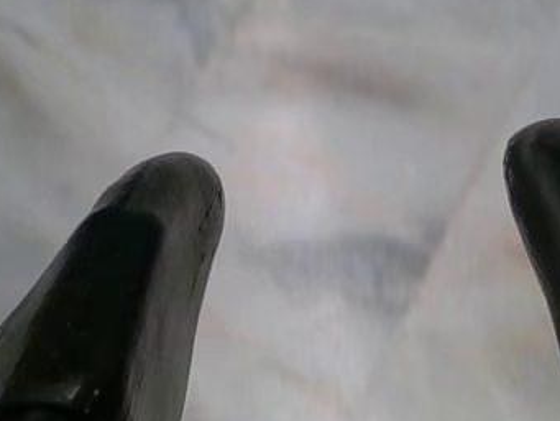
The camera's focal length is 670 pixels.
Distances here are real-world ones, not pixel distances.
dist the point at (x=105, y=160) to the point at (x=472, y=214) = 0.404 m
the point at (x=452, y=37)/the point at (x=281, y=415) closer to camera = the point at (x=281, y=415)
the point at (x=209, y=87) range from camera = 0.743 m
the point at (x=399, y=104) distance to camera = 0.752 m
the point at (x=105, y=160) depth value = 0.716 m
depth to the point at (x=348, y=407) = 0.679 m
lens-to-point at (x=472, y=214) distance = 0.729 m
